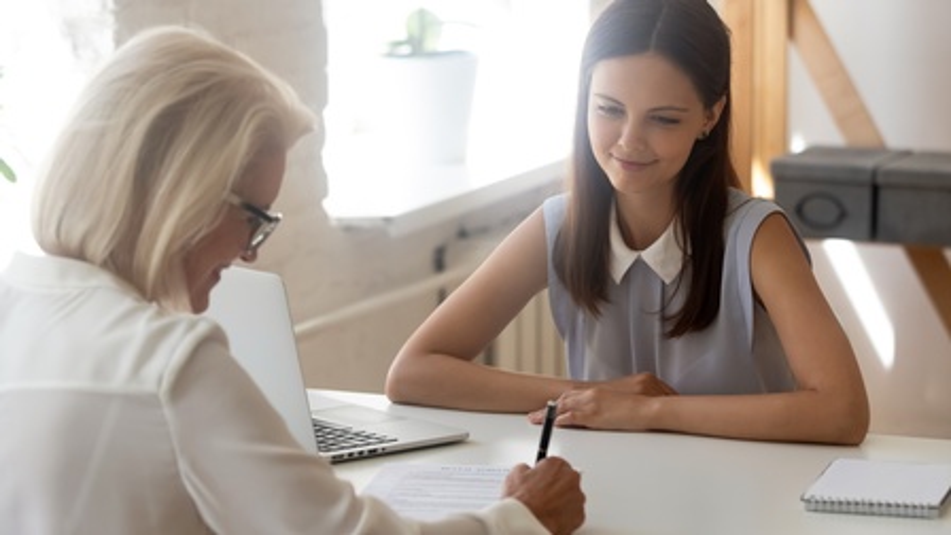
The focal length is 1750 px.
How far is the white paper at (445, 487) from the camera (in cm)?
212.7
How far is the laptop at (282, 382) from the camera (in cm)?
219.7
